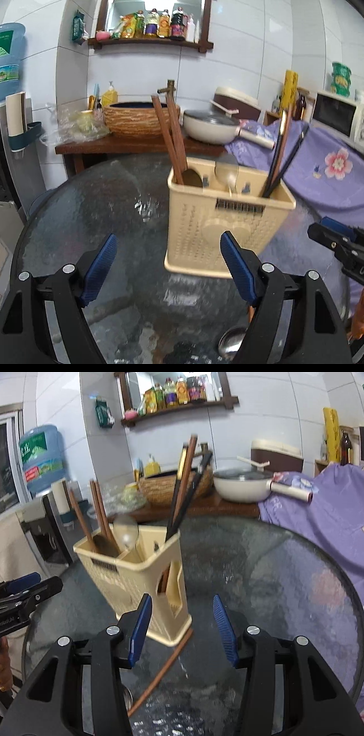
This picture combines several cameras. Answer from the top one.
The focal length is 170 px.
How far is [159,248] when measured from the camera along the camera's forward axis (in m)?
0.280

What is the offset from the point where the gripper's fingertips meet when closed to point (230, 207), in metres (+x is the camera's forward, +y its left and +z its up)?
(0.037, -0.059, 0.014)

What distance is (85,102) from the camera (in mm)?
916

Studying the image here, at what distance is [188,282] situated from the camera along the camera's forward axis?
22.9 cm

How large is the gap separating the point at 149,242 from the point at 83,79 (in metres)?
1.055

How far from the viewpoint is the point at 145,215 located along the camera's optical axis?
1.141ft

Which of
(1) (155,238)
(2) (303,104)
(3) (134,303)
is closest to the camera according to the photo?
(3) (134,303)

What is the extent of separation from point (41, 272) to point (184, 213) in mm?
257

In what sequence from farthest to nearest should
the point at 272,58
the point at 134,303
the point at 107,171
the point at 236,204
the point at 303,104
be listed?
the point at 272,58
the point at 303,104
the point at 107,171
the point at 134,303
the point at 236,204

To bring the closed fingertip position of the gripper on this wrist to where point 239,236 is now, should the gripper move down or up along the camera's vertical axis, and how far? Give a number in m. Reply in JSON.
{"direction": "down", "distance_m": 0.024}

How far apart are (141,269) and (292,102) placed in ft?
4.235

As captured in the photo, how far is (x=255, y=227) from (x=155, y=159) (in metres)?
0.465

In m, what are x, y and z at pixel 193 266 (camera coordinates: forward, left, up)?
(0.235, -0.019, -0.126)

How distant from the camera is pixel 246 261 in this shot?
3.24 inches

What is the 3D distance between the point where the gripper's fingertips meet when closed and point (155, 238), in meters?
0.185

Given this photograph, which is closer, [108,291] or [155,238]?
[108,291]

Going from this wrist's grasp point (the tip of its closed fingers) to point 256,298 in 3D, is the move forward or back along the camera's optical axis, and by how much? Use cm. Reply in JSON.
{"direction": "back", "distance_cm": 7.1}

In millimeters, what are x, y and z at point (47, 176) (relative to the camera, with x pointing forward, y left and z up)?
(743, 746, 35)

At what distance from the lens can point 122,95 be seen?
964 millimetres

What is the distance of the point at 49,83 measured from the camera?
506 mm

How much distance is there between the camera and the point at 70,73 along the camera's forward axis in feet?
2.030

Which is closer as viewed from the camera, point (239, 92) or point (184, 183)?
point (184, 183)

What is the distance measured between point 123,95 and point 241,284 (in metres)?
1.156

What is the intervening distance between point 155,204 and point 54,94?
70.2 cm

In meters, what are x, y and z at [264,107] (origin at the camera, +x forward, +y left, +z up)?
(1.136, -0.652, 0.578)

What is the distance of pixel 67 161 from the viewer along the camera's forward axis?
0.739 m

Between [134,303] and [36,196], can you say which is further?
[36,196]
